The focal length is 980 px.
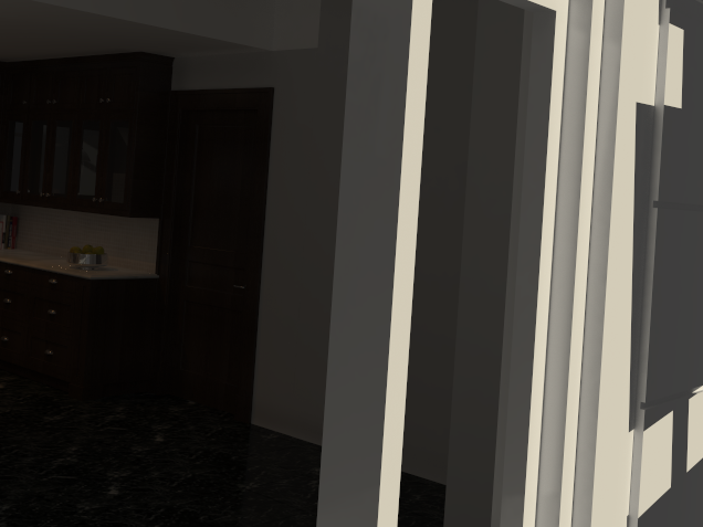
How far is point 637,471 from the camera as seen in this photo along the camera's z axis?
8.77ft

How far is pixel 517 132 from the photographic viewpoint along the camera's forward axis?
103 inches

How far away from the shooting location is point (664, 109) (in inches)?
102

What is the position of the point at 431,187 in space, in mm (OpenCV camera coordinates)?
(476, -455, 5807)

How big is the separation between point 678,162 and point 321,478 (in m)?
1.38

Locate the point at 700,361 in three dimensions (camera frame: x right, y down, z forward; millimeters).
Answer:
(1027, 286, 2959)

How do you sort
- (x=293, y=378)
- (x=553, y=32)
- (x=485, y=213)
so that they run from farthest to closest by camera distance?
(x=293, y=378), (x=485, y=213), (x=553, y=32)

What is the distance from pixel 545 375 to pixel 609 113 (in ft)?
2.22

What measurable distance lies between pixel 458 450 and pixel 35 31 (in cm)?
409

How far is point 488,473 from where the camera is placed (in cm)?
435

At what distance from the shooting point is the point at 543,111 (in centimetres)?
242

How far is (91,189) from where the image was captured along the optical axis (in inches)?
300

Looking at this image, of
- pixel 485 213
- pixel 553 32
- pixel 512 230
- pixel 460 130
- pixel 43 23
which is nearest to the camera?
pixel 553 32

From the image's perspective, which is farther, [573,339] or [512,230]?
[512,230]

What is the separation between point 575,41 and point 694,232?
2.46ft

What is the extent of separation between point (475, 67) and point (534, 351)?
7.21ft

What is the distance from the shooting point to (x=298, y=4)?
21.4ft

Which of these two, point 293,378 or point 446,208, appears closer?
point 446,208

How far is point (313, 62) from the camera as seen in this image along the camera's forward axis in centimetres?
644

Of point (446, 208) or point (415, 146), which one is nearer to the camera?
point (415, 146)

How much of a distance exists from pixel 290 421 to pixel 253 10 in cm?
278

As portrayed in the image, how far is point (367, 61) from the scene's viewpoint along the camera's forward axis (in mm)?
1915

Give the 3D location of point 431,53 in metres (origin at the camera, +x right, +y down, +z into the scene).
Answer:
(0.48, -1.26, 5.79)
